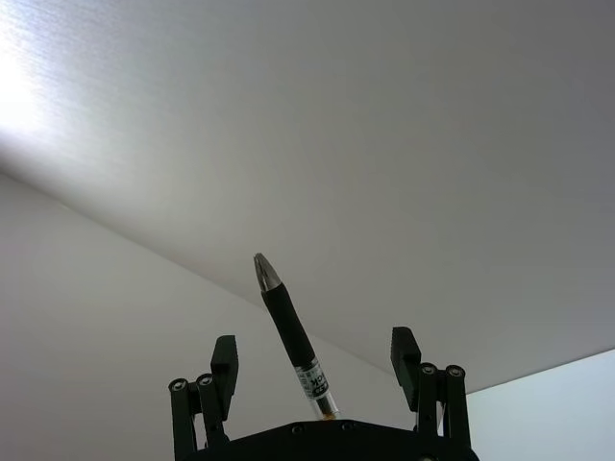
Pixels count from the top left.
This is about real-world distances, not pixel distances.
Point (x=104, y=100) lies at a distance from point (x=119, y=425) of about 760 millimeters.
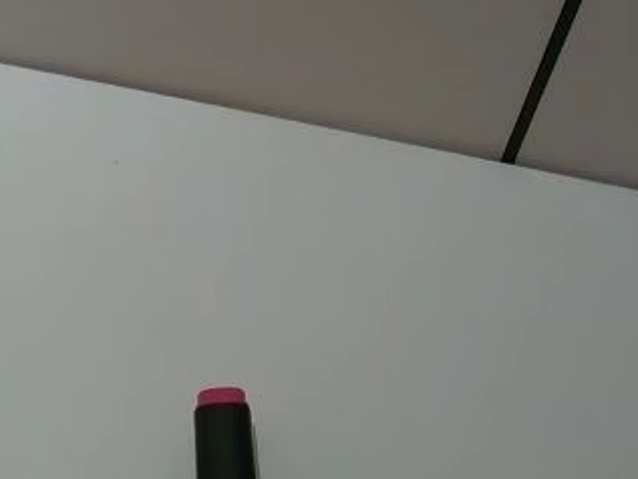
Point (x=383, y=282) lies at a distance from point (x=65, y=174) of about 108 millimeters.
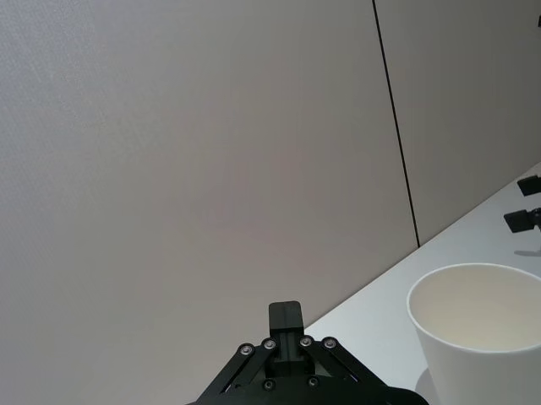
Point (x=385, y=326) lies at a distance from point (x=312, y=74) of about 294 millimeters.
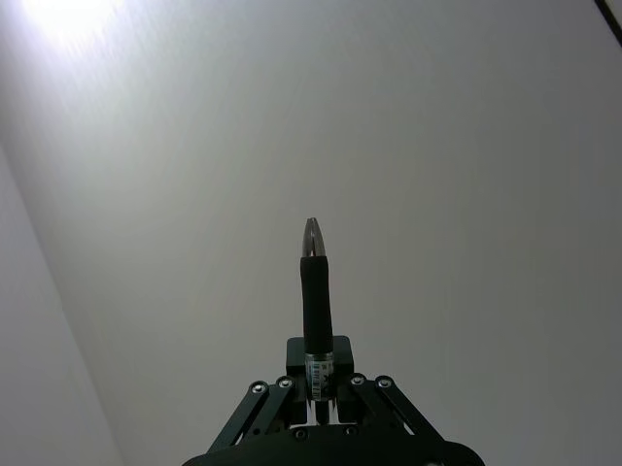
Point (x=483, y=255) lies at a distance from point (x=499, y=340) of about 84 millimeters.
